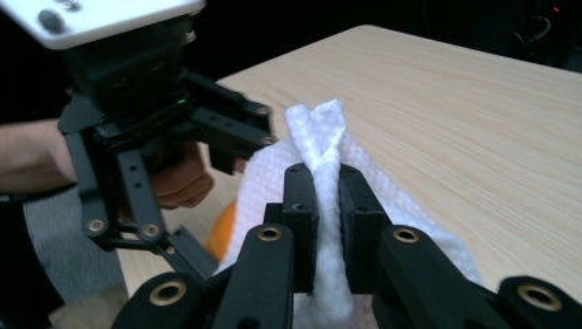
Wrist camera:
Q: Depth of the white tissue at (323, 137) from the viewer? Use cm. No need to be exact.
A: Roughly 13 cm.
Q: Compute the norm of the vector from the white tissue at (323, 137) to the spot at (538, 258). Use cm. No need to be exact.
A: approx 22 cm
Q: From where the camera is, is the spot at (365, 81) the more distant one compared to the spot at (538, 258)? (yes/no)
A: Yes
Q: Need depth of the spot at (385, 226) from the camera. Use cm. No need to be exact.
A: Approximately 7 cm.
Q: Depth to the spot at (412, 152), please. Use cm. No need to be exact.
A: Looks like 33 cm.
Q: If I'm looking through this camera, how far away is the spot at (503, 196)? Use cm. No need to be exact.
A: Its depth is about 27 cm.
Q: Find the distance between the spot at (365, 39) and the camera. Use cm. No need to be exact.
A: Somewhere near 61 cm.
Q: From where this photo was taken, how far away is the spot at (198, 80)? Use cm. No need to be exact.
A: It's roughly 17 cm from the lens.
